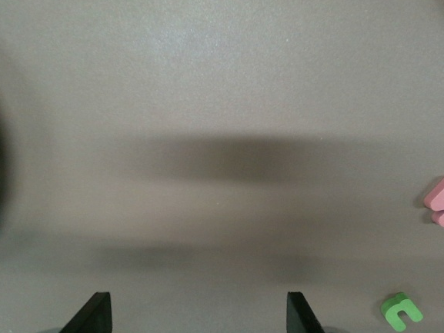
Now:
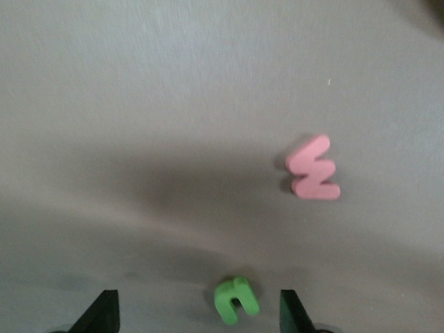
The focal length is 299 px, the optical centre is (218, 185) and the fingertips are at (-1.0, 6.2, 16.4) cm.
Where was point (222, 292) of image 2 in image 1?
[390, 307]
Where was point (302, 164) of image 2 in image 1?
[441, 201]
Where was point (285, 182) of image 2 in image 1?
[426, 216]
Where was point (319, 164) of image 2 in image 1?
out of view
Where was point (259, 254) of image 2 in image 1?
[413, 273]
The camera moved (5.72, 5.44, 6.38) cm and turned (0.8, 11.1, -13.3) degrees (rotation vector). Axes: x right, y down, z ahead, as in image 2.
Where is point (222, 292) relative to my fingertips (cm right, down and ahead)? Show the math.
Match in image 1: (390, 307)
Lens distortion: small
Without the rotation = (390, 307) rotated by (-0.8, -11.1, 13.3) degrees = (291, 330)
Shift in x = 291 - 222 = 69 px
Pixels from centre = 291 - 218 = 73 px
Depth = (focal length × move right - pixels from centre × move ahead) / shift = (299 × 5.72 - 73 × 6.38) / 69 = (1710.28 - 465.74) / 69 = 1244.54 / 69 = 18.0 cm
Right of the camera = (x - centre x) × depth / focal length = (222 - 218) × 18.0 / 299 = 0.2 cm
Down from the camera = (y - centre y) × depth / focal length = (292 - 185) × 18.0 / 299 = 6.4 cm
From the fingertips = (right, down, depth) - fingertips = (0.2, 6.4, 18.0) - (-1.0, 6.2, 16.4) = (1.2, 0.2, 1.6) cm
Is that point where the fingertips would close? no
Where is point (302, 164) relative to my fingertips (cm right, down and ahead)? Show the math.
Match in image 1: (441, 201)
Lens distortion: small
Without the rotation = (441, 201) rotated by (-0.8, -11.1, 13.3) degrees = (353, 242)
Shift in y = 242 - 164 = 78 px
Pixels from centre = 242 - 185 = 57 px
Depth = (focal length × move down - pixels from centre × move ahead) / shift = (299 × 5.44 - 57 × 6.38) / 78 = (1626.56 - 363.66) / 78 = 1262.9 / 78 = 16.2 cm
Right of the camera = (x - centre x) × depth / focal length = (302 - 218) × 16.2 / 299 = 4.6 cm
Down from the camera = (y - centre y) × depth / focal length = (164 - 185) × 16.2 / 299 = -1.1 cm
From the fingertips = (right, down, depth) - fingertips = (4.6, -1.1, 16.2) - (-1.0, 6.2, 16.4) = (5.6, -7.3, -0.2) cm
Is that point where the fingertips would close? no
